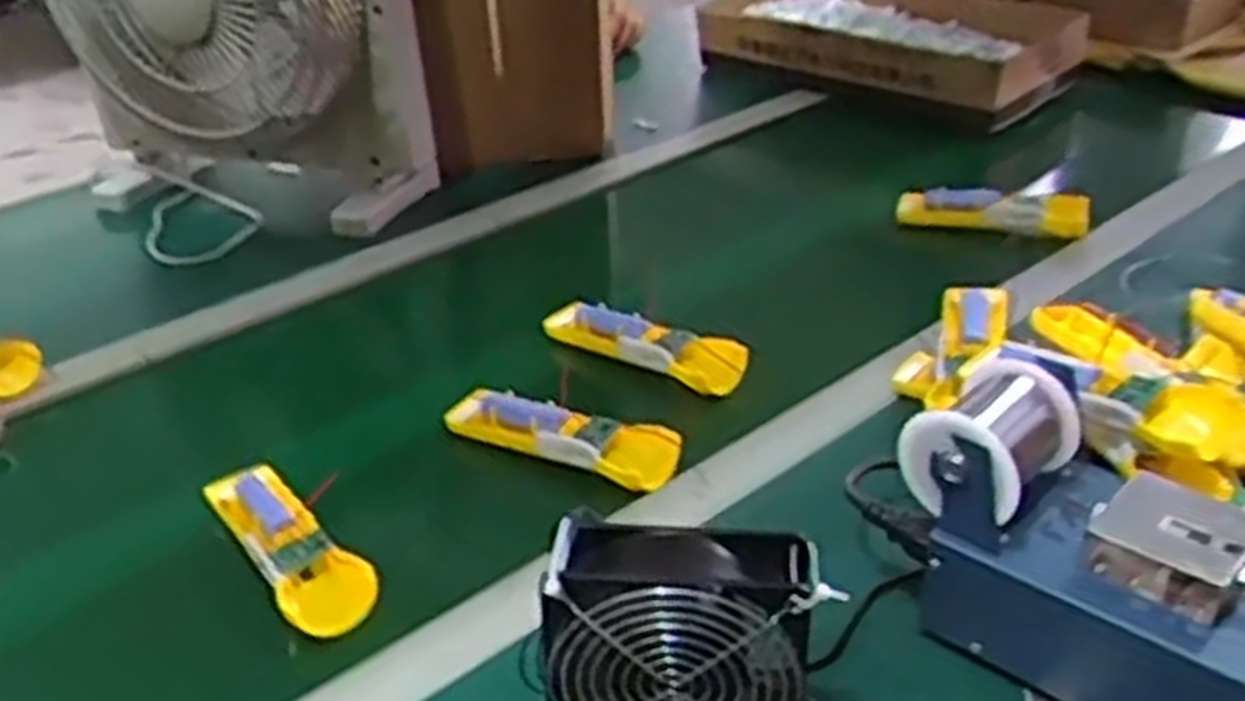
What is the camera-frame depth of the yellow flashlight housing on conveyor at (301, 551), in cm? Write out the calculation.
Opposite edges: (214, 480), (360, 624)
Real span across the view ~ 12.5 cm
Span in pixels = sqrt((360 - 214)**2 + (624 - 480)**2) = 205 px
Focal length ~ 1200 px
Depth = focal length * real span / span in pixels = 1200 * 12.5 / 205 = 73.2 cm
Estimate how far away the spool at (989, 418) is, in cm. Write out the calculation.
Opposite edges: (918, 503), (1066, 385)
Real span across the view ~ 9.8 cm
Span in pixels = sqrt((1066 - 918)**2 + (503 - 385)**2) = 189 px
Depth = focal length * real span / span in pixels = 1200 * 9.8 / 189 = 62.2 cm
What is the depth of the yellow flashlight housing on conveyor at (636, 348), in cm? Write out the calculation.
Opposite edges: (543, 320), (744, 374)
Real span across the view ~ 15.9 cm
Span in pixels = sqrt((744 - 543)**2 + (374 - 320)**2) = 208 px
Depth = focal length * real span / span in pixels = 1200 * 15.9 / 208 = 91.7 cm
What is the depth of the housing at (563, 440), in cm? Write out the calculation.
Opposite edges: (445, 414), (678, 465)
Real span across the view ~ 16.2 cm
Span in pixels = sqrt((678 - 445)**2 + (465 - 414)**2) = 239 px
Depth = focal length * real span / span in pixels = 1200 * 16.2 / 239 = 81.3 cm
